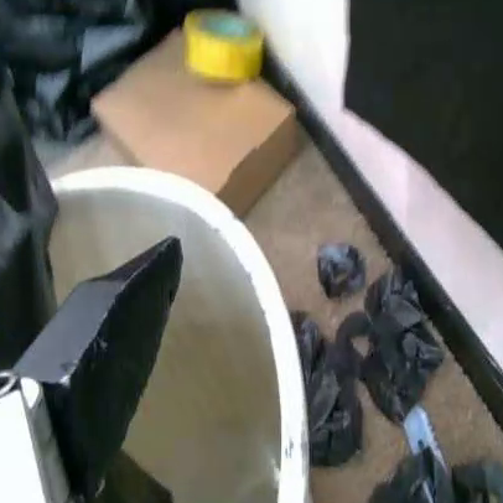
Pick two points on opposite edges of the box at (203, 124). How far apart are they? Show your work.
Actual size ≈ 28.9 cm
Edge pixels: (122, 76), (280, 171)
Apparent size = √((280 − 122)² + (171 − 76)²) = 184 px
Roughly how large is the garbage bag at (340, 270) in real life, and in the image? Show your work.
Actual size ≈ 6.0 cm
Edge pixels: (317, 270), (364, 270)
Apparent size = 364 − 317 = 47 px
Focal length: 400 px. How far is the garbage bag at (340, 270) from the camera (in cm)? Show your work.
Distance from the camera = focal length × actual size / apparent size = 400 × 6.0 / 47 = 51.1 cm
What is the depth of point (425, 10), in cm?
20.8
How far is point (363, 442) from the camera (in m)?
0.423
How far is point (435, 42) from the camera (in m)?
0.213
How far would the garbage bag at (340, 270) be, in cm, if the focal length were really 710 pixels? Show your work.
Distance from the camera = focal length × actual size / apparent size = 710 × 6.0 / 47 = 90.6 cm
